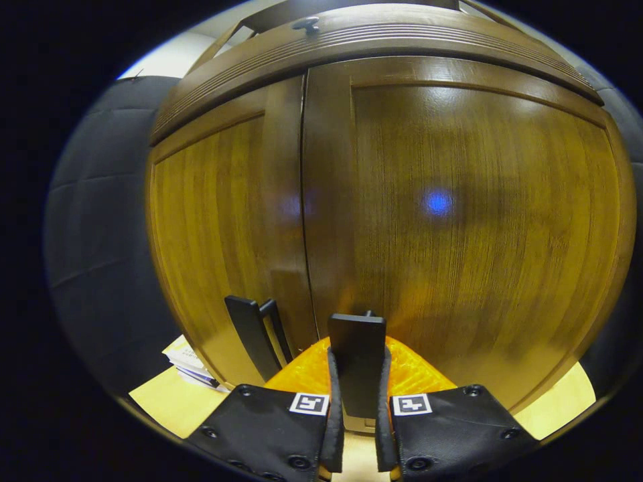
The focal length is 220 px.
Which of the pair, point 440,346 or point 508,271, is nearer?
point 508,271

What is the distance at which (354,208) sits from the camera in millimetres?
117

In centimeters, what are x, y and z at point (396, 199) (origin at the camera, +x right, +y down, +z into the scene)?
(4.0, -2.6, 10.8)

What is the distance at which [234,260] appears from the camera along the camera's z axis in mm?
163

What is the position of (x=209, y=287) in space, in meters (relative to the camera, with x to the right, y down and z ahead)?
(-0.113, 0.050, 0.187)

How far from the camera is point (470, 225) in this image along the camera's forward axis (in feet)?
0.311

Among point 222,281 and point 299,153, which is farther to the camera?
point 222,281

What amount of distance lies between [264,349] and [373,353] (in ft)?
0.279

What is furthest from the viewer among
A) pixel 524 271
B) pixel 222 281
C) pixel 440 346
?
pixel 222 281

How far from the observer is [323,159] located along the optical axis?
116 millimetres

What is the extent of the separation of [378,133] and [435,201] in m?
0.053

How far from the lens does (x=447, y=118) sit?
0.084 m

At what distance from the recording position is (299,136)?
0.117 metres

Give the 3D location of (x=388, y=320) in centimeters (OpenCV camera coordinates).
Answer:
(4.3, 6.0, 12.7)

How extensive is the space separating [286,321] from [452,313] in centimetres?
12.3

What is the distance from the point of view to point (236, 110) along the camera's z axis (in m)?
0.131

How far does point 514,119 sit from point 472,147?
0.043m

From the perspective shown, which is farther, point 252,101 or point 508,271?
point 252,101

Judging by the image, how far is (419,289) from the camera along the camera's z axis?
0.377 feet

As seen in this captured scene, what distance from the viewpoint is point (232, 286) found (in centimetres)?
17.3

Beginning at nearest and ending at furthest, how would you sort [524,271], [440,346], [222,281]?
[524,271] → [440,346] → [222,281]

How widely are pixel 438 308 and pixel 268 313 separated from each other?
0.391 feet

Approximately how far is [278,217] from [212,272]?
0.325 feet
